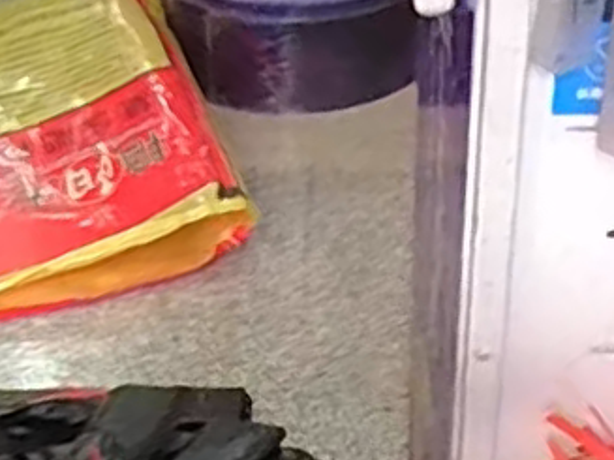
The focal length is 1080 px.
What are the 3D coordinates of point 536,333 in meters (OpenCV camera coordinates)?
(0.131, 0.059, 0.638)

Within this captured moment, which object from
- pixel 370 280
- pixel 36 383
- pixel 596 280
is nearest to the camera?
pixel 596 280

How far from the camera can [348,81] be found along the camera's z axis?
1971 millimetres

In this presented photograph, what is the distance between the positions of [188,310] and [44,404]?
0.314 meters

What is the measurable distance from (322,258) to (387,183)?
0.258 meters

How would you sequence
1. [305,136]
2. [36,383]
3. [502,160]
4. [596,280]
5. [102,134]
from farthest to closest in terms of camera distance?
1. [305,136]
2. [102,134]
3. [36,383]
4. [596,280]
5. [502,160]

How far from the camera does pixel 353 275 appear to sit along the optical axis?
1.596 metres

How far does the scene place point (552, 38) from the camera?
1.726ft

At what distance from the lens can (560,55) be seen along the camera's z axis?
0.535 meters

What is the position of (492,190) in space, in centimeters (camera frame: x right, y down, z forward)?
(9.7, -2.1, 57.7)

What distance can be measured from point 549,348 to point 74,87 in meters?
1.379

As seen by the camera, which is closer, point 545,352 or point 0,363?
point 545,352

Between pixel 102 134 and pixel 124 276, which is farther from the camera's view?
pixel 102 134

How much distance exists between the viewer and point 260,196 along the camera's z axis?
1.823 meters

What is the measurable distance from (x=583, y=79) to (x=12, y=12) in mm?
1595

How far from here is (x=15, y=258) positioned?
5.073 feet

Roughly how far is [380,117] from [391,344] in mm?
620

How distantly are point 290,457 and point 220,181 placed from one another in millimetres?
596

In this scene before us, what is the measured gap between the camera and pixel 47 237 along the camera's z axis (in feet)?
5.198

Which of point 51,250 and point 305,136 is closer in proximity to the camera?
point 51,250

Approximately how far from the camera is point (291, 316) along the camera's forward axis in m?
1.518

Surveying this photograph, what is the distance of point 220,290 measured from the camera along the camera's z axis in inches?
61.46

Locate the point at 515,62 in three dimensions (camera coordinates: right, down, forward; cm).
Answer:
(10.2, -8.2, 54.0)
